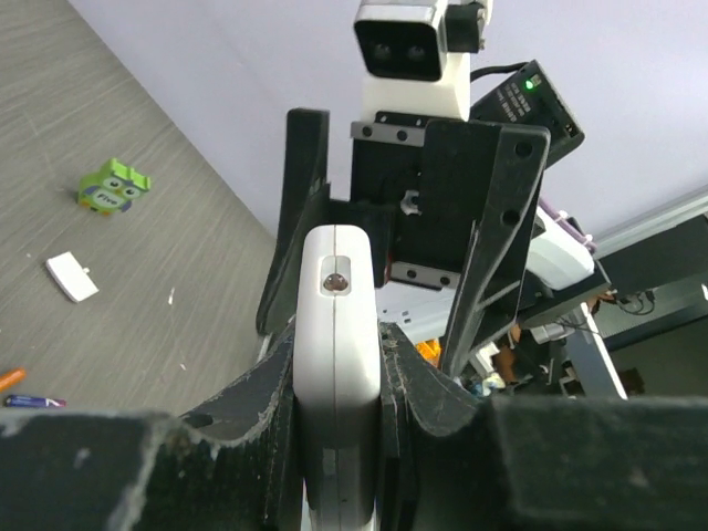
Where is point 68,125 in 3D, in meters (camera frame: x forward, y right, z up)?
(0.565, -0.340, 0.166)

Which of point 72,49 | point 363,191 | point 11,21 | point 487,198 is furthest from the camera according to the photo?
point 72,49

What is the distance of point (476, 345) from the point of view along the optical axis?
23.5cm

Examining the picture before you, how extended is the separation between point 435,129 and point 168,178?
0.536 metres

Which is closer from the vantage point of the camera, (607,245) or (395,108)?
(395,108)

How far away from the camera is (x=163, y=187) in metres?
0.663

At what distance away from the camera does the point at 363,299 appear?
101 millimetres

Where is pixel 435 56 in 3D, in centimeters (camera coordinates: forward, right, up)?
(23.3, 4.0, 10.2)

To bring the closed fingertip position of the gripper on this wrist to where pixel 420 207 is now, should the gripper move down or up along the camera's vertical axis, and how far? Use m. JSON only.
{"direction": "up", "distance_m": 0.051}

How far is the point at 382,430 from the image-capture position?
92 mm

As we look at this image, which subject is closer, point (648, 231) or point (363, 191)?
point (363, 191)

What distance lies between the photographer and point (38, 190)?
490 mm

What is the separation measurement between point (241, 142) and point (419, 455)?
0.812 m

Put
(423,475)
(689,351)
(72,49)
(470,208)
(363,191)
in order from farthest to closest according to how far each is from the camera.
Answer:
1. (689,351)
2. (72,49)
3. (363,191)
4. (470,208)
5. (423,475)

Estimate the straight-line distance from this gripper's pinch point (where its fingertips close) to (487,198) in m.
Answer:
0.113

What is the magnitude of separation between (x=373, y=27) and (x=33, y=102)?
1.602ft

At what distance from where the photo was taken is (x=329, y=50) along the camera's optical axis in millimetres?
726

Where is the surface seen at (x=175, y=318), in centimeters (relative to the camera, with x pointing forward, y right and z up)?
(57.3, -21.4, -6.3)

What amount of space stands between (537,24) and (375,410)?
752mm

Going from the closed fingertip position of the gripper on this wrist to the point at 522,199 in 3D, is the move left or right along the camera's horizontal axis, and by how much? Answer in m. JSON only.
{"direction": "right", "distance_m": 0.081}

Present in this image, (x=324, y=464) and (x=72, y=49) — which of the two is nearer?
(x=324, y=464)

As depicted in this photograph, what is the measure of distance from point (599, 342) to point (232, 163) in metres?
0.841

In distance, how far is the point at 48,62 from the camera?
1.905 ft

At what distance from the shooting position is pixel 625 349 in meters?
4.727

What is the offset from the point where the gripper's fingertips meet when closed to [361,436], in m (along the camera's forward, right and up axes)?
(-0.059, 0.004, -0.014)

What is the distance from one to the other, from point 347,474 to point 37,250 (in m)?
0.478

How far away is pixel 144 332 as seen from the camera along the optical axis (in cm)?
52.6
